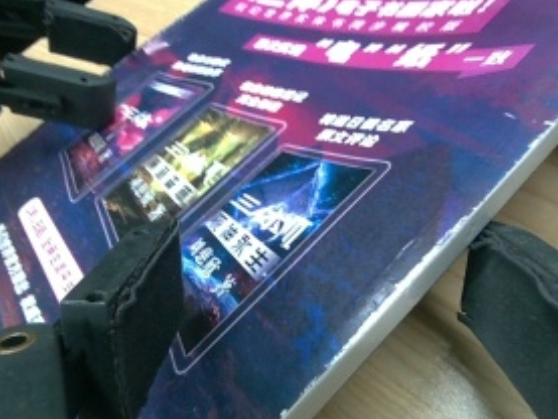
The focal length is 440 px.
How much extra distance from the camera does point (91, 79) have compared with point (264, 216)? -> About 4.3 cm
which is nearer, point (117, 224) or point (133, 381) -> Point (133, 381)
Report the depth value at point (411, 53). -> About 13.5 cm
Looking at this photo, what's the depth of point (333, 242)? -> About 9.1 cm
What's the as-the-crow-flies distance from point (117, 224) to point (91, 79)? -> About 6.3 cm
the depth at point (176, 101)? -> About 17.5 cm
